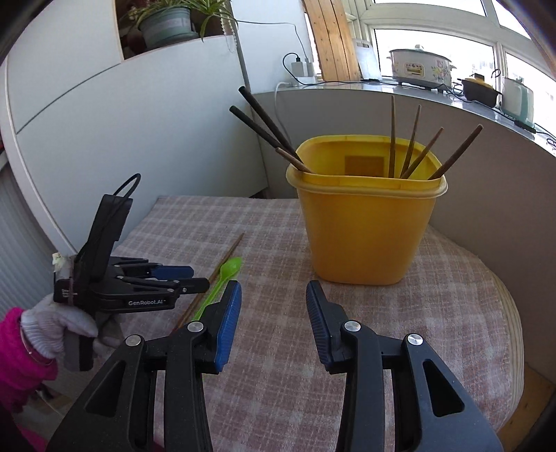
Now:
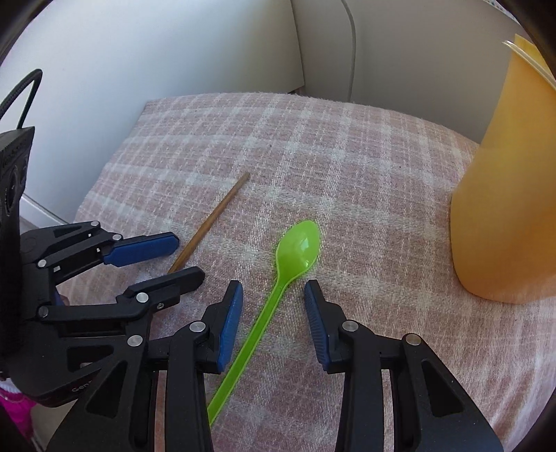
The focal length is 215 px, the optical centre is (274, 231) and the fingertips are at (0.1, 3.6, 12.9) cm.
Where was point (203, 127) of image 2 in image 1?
[194, 216]
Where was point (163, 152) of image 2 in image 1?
[171, 228]
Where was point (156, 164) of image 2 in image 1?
[167, 234]
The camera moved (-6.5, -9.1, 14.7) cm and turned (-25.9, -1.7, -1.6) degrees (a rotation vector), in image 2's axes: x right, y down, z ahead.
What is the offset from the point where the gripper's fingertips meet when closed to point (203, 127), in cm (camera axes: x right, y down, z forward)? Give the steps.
In image 1: (194, 216)
Lens distortion: too large to triangulate
Depth by eye ≈ 20.2 cm
Right of the camera ≈ -7.7 cm
Down from the camera ≈ -11.2 cm
From the fingertips = (right, down, depth) - fingertips = (-7.7, -11.2, 20.2) - (0.1, 3.6, 12.9) = (-7.8, -14.8, 7.3) cm
Between the fingers? no
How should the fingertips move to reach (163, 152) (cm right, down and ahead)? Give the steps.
In image 1: (171, 228)
Lens distortion: too large to triangulate
Depth by eye ≈ 20.0 cm
Right of the camera ≈ -12.2 cm
Down from the camera ≈ -8.7 cm
From the fingertips = (right, down, depth) - fingertips = (-12.2, -8.7, 20.0) - (0.1, 3.6, 12.9) = (-12.3, -12.3, 7.1) cm
Between the fingers? no
